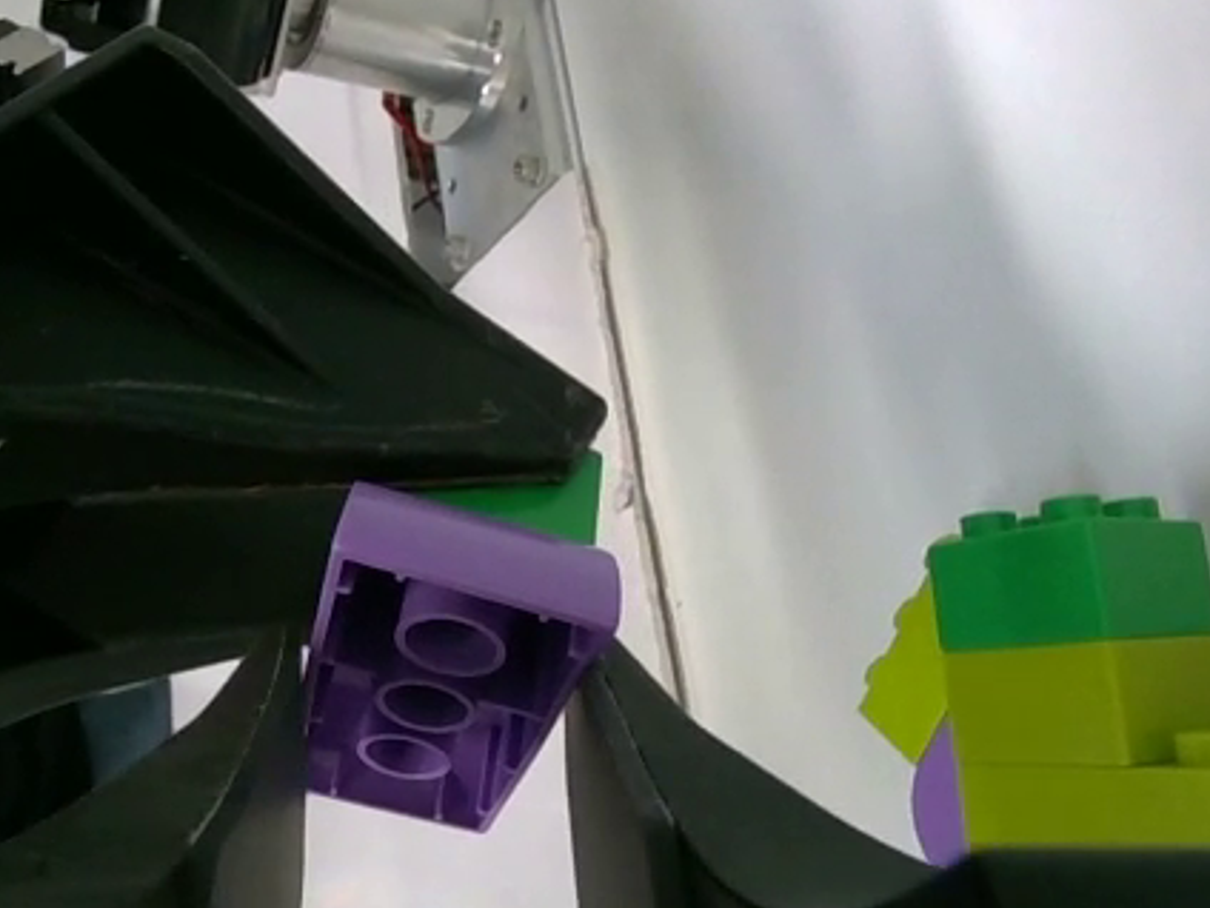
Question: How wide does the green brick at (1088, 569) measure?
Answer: 2 centimetres

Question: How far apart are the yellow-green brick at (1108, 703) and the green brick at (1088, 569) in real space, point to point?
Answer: 2 centimetres

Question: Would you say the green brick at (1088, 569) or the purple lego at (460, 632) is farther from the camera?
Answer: The green brick

